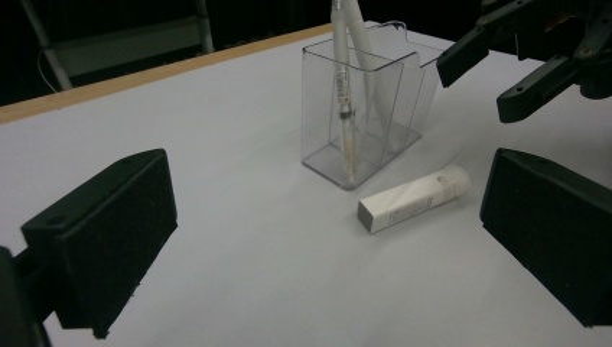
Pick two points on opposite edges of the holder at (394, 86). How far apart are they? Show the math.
Physical size: about 13.3 cm
Edge pixels: (371, 26), (371, 175)
Apparent size = 175 - 26 = 149 px
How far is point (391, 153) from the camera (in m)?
0.288
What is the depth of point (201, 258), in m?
0.208
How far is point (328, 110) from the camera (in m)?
0.231
